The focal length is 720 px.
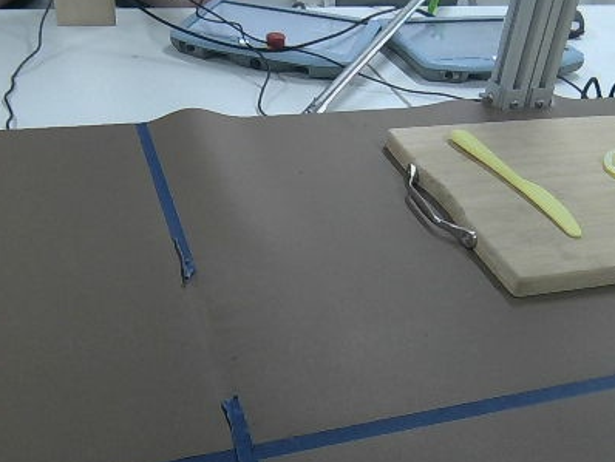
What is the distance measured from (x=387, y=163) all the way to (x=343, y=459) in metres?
0.339

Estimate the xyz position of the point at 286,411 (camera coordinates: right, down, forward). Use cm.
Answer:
(-1.1, 9.9, 38.8)

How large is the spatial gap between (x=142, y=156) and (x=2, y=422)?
0.302 m

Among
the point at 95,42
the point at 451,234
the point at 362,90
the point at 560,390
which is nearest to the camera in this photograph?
the point at 560,390

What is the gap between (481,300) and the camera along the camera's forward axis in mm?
487

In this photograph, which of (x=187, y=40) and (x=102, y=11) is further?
(x=102, y=11)

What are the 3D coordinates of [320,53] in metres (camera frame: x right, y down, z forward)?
(0.019, -0.262, 1.083)

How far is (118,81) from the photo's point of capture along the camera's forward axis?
3.337ft

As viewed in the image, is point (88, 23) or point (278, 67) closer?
point (278, 67)

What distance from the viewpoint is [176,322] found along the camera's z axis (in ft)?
1.452

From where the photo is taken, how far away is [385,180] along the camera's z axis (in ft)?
2.040

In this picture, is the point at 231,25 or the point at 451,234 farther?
the point at 231,25

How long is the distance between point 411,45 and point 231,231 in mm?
727

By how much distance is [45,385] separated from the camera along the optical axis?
390 millimetres

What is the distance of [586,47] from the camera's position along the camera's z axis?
133.5cm

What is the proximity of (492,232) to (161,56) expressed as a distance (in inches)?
28.60

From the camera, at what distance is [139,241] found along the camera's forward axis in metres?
0.513

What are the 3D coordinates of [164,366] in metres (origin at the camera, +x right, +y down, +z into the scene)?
(-0.082, 0.078, 0.409)

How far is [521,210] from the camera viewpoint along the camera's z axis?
562 millimetres

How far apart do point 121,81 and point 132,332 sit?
0.664 m

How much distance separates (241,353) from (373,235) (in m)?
0.165

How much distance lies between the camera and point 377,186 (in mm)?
610

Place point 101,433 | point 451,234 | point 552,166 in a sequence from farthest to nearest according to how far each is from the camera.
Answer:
point 552,166, point 451,234, point 101,433
